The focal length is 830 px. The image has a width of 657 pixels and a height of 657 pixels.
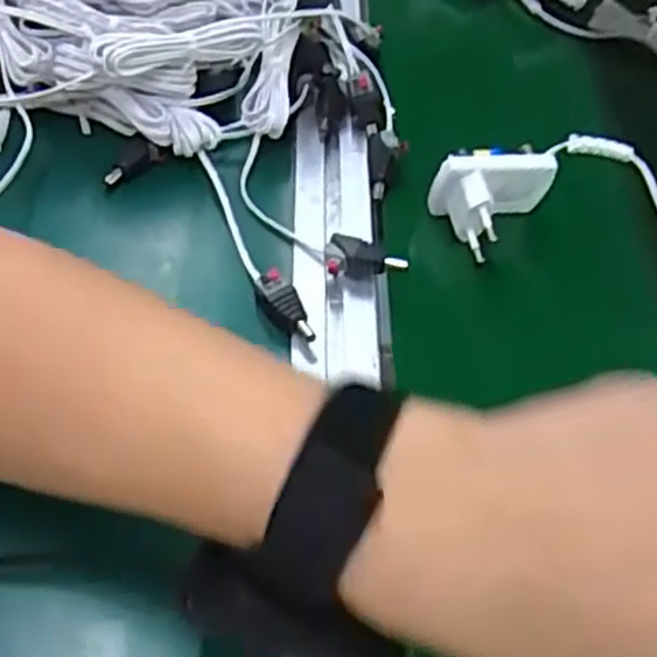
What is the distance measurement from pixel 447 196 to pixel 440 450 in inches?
8.87

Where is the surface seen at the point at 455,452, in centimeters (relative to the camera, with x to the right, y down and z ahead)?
(3.3, 3.2, 23.1)

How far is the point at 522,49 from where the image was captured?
60.4 centimetres

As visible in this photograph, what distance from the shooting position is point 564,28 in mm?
576

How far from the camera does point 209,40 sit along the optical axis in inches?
16.05

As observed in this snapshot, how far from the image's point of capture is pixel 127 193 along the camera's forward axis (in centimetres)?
42.5

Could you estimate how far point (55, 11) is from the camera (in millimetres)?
392

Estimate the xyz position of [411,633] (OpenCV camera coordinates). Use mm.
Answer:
(20, 77, 226)

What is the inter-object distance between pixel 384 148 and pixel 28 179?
0.193 meters

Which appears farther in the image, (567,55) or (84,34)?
(567,55)

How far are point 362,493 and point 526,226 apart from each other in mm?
273

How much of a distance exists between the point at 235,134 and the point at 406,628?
0.293 m

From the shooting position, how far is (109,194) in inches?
16.62

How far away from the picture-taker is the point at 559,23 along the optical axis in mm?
572

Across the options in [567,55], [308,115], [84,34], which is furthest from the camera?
[567,55]

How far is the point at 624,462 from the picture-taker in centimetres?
23.0

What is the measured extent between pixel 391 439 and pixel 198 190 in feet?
0.801

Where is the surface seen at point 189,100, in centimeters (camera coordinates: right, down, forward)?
(-7.5, -12.3, 42.9)

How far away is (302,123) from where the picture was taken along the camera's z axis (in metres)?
0.473

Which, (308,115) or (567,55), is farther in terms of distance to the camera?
(567,55)

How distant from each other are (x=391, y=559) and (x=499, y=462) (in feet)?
0.127

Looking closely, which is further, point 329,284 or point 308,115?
point 308,115

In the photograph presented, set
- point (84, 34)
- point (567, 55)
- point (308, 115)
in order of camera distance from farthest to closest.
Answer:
point (567, 55)
point (308, 115)
point (84, 34)
